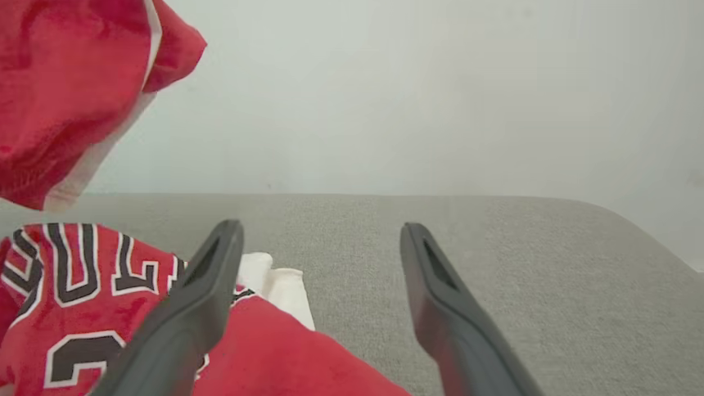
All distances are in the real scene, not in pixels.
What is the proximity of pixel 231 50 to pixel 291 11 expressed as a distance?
0.385 feet

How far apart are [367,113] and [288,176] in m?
0.187

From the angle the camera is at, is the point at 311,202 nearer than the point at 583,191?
Yes

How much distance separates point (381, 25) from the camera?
0.624 meters

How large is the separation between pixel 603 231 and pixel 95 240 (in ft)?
1.489

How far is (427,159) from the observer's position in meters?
0.730

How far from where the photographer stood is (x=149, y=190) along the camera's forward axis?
0.751 m

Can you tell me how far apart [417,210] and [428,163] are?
1.020 feet

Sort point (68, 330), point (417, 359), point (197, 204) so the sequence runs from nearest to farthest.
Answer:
point (68, 330)
point (417, 359)
point (197, 204)

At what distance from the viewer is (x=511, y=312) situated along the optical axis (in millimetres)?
297

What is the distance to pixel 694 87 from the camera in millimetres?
679

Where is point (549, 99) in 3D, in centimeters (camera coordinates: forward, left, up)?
(68.2, -32.6, 16.4)

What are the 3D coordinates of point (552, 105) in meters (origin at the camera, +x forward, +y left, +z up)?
(0.688, -0.334, 0.156)

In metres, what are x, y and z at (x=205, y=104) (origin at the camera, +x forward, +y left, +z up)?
(0.679, 0.256, 0.162)

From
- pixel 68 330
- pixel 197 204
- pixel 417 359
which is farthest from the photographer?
pixel 197 204

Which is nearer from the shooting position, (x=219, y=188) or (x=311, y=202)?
(x=311, y=202)

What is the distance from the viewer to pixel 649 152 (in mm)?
734

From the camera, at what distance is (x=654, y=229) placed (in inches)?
32.09

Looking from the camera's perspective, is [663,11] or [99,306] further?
[663,11]

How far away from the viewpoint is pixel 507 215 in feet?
1.448

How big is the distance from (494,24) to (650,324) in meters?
0.485

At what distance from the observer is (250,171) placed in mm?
739

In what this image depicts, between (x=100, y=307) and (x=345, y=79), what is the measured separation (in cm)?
53.9
